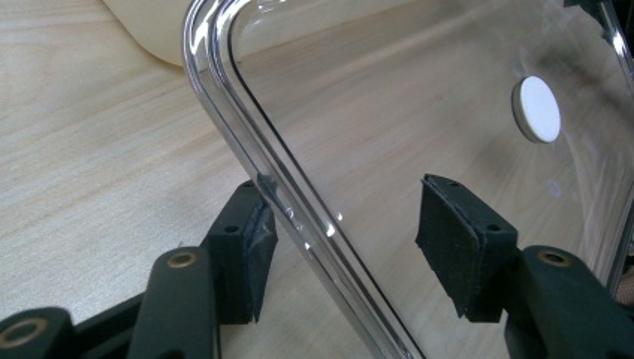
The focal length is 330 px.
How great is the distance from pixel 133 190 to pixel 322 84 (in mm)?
104

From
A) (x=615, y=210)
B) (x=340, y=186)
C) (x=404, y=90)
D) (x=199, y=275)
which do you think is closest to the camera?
(x=199, y=275)

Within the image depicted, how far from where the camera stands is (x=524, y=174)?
0.672ft

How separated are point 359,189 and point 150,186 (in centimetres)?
8.6

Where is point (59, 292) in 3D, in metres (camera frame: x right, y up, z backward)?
(-0.075, -0.033, -0.093)

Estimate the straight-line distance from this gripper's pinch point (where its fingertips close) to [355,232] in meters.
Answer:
0.030

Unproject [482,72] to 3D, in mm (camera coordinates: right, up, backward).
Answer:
(124, 81, -244)

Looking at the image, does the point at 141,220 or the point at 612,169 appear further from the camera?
the point at 612,169

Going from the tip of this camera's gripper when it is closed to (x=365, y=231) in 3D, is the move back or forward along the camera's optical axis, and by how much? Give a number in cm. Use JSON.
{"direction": "forward", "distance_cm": 2.7}

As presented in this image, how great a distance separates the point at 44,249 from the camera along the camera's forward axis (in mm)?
96

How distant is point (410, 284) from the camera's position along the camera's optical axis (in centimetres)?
13.7

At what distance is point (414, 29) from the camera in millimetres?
234

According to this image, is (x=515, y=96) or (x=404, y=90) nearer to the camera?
(x=404, y=90)

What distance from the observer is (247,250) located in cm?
7.2

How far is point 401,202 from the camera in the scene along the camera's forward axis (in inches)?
6.13

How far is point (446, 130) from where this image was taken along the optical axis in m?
0.195

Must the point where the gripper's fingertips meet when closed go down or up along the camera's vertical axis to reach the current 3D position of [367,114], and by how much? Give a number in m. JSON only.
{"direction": "up", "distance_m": 0.043}

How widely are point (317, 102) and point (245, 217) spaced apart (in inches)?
3.98

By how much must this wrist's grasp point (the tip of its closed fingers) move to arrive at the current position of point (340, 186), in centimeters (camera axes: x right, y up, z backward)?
(0.1, 0.5, -3.3)

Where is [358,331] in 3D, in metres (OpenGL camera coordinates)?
(0.015, -0.056, -0.119)

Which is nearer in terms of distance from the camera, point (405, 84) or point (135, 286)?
point (135, 286)

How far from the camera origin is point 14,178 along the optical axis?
0.101 m

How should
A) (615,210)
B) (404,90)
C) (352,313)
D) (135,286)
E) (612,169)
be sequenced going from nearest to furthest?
(135,286) < (352,313) < (404,90) < (615,210) < (612,169)

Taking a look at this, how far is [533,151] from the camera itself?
0.221 m

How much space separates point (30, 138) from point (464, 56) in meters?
0.261

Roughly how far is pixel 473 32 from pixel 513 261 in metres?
0.260

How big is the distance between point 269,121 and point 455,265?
0.098 metres
